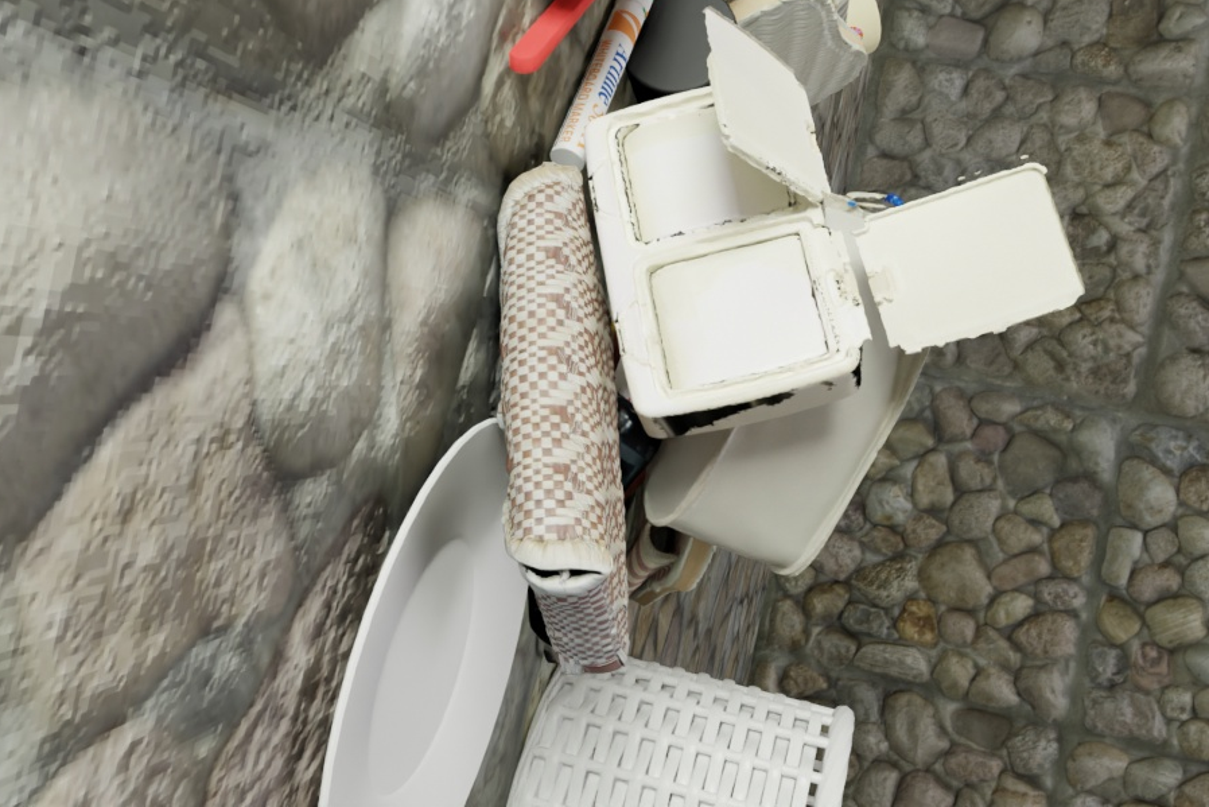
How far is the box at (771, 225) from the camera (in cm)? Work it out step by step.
Endpoints: (610, 313), (1045, 168)
Real span: about 17.8 cm
Apparent span = sqrt((1045 - 610)^2 + (313 - 168)^2) = 459 px
Focal length: about 1240 px
Distance = focal length * real span / apparent span = 1240 * 17.8 / 459 = 48.1 cm
